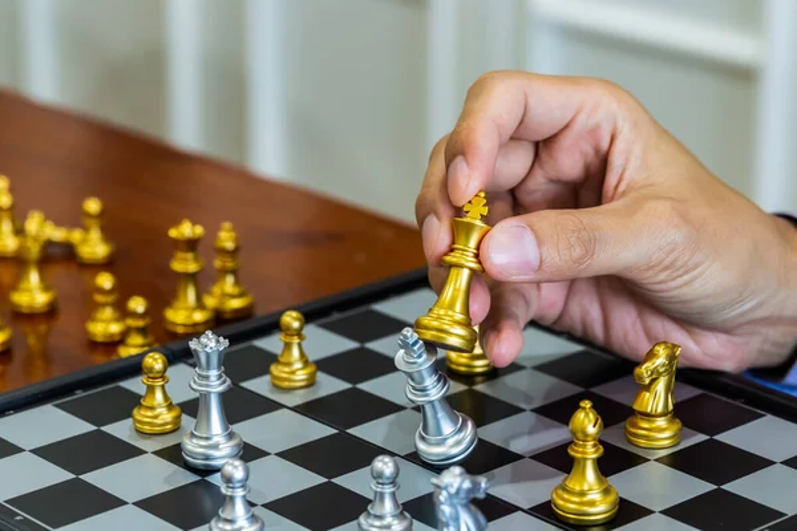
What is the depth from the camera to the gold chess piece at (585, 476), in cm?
60.6
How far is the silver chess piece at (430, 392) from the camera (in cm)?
63.6
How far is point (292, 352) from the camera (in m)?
0.697
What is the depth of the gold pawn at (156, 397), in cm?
66.2
